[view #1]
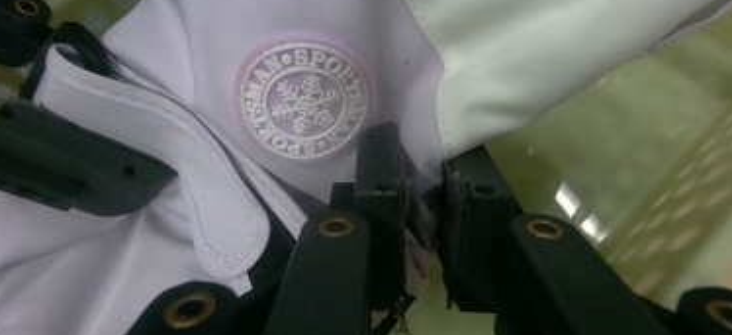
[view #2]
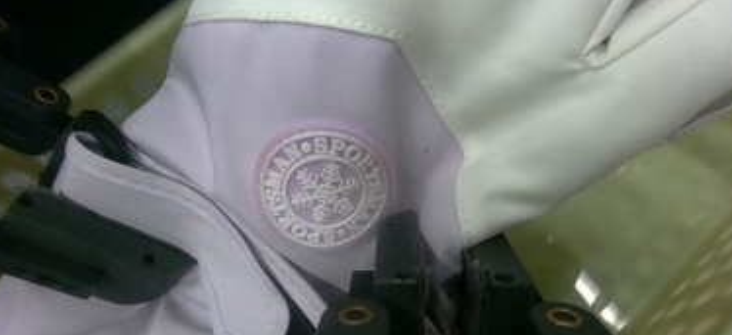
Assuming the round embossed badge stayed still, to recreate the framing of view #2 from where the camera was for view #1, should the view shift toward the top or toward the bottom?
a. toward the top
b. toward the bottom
a
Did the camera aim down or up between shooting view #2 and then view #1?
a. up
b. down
b
